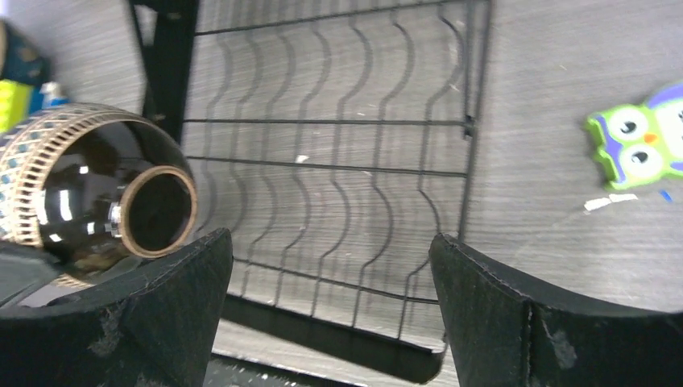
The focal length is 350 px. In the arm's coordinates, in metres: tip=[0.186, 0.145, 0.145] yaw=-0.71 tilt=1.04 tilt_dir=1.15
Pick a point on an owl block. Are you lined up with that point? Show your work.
Owl block: at (636, 131)
Spot straight below the gripper: (409, 236)
Error right in the image ≈ 0.141 m
Error up in the image ≈ 0.062 m
Image right, in the arm's axes = (cos(yaw), sin(yaw)) = (cos(-0.71), sin(-0.71)) = (0.758, -0.652)
Image up, in the arm's axes = (-sin(yaw), cos(yaw)) = (0.652, 0.758)
Move = error right × image right + error up × image up = 0.141 × (0.758, -0.652) + 0.062 × (0.652, 0.758) = (0.147, -0.045) m
Target = tip + move = (0.186, 0.145) + (0.147, -0.045) = (0.333, 0.100) m
Distance to move = √(0.147² + (-0.045)²) = 0.154 m
Lined up (within 0.02 m)? 0.154 ≥ 0.02, so no
